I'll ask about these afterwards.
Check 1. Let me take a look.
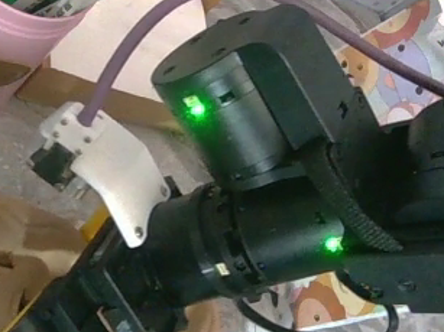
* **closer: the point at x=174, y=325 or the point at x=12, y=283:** The point at x=174, y=325
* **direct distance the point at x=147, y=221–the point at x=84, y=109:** 6.6 centimetres
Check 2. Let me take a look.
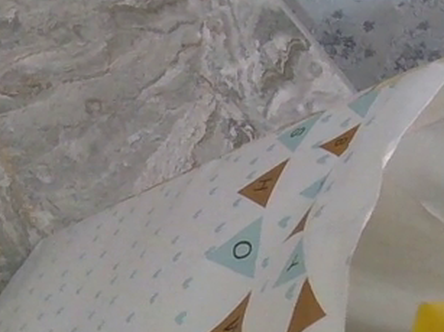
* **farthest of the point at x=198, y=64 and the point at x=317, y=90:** The point at x=317, y=90
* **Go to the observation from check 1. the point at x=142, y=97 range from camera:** 49.0 centimetres
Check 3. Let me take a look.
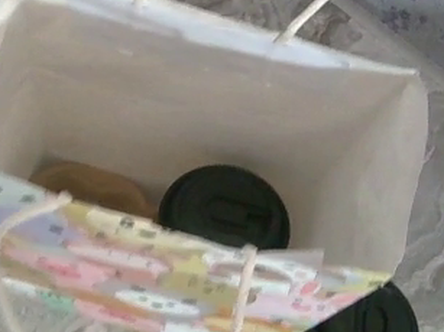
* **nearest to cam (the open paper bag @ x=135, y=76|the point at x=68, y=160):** The open paper bag @ x=135, y=76
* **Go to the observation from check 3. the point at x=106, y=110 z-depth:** 38.9 centimetres
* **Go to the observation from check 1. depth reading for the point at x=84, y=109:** 28.2 centimetres
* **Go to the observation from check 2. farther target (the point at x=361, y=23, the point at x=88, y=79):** The point at x=361, y=23
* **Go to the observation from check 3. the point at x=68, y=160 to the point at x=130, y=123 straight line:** 9.8 centimetres
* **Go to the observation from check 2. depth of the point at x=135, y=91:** 41.1 centimetres
